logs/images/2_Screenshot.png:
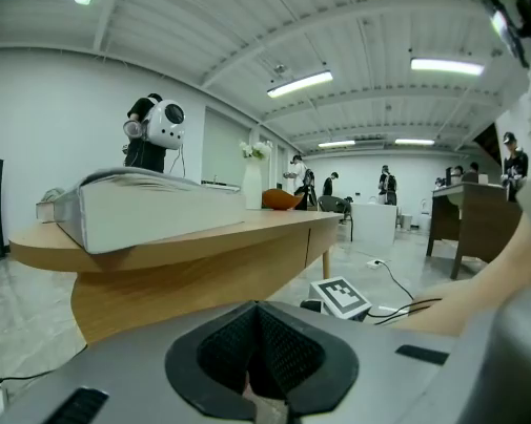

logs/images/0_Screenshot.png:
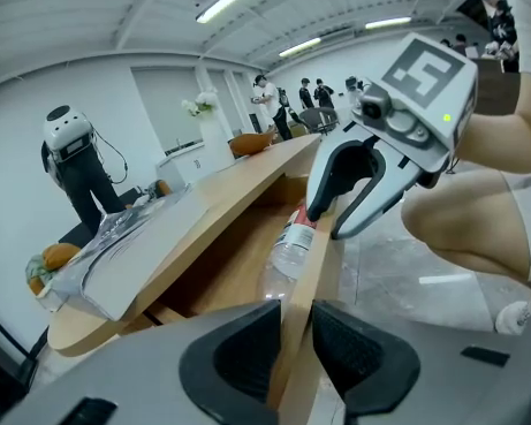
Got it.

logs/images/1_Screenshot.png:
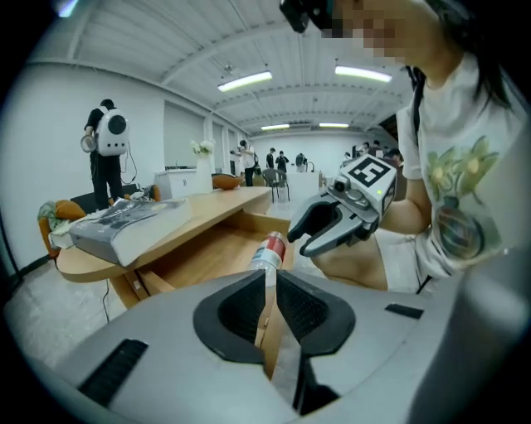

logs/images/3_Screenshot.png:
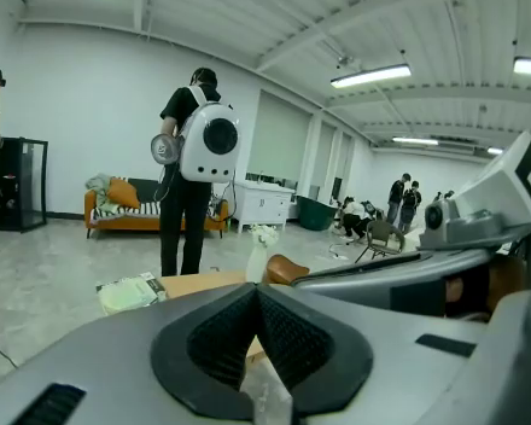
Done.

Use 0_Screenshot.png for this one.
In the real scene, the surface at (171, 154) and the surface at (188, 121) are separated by 1.34 meters, point to point.
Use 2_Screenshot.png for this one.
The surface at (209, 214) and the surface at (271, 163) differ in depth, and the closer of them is the surface at (209, 214).
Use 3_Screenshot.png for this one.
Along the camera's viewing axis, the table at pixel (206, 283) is 0.82 meters out.
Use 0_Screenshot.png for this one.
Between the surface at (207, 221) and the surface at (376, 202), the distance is 0.18 meters.
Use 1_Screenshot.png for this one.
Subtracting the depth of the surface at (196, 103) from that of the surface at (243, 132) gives 2.67 meters.
